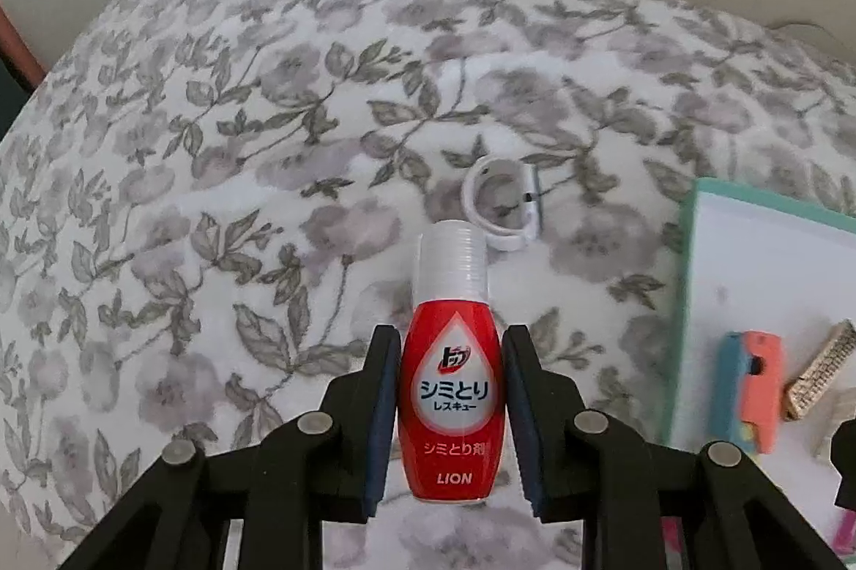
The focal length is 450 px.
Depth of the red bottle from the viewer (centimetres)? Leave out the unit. 10.6
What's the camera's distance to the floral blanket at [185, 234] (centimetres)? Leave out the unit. 30.3
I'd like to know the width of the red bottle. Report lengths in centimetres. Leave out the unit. 2.5
